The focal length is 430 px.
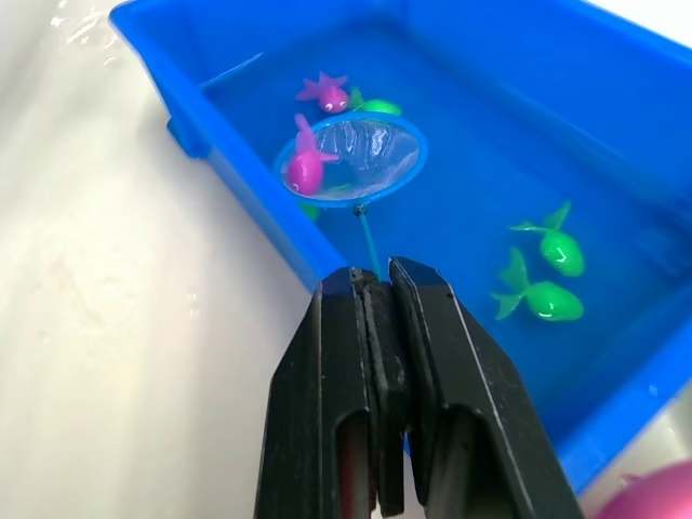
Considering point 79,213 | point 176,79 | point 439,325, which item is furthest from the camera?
point 79,213

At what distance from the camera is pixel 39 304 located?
23.5cm

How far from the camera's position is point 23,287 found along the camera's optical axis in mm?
242

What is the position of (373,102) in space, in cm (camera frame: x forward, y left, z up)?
(25.9, -1.7, 9.6)

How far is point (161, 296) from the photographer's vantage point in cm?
23.5

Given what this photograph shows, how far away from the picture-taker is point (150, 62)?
205 mm

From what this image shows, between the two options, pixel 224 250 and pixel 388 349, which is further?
pixel 224 250

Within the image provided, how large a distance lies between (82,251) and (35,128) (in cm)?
14.0

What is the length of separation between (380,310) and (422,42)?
0.28m

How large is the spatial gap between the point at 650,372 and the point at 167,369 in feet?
0.66

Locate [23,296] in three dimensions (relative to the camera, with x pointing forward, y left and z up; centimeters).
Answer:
(23.8, 18.4, -2.2)

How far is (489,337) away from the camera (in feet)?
0.21

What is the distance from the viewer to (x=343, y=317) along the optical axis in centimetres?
6.8

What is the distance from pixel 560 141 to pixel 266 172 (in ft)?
0.57

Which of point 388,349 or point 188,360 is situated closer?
point 388,349

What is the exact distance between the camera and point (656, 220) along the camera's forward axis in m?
0.21

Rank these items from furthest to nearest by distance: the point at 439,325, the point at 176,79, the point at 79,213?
the point at 79,213, the point at 176,79, the point at 439,325

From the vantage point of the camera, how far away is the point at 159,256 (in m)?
0.25

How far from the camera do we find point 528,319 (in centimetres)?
18.5

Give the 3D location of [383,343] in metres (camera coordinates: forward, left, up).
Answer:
(0.067, -0.006, -0.014)

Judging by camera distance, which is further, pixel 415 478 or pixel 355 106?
pixel 355 106

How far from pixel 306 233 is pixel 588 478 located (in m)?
0.10

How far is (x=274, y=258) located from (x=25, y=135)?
0.23 m
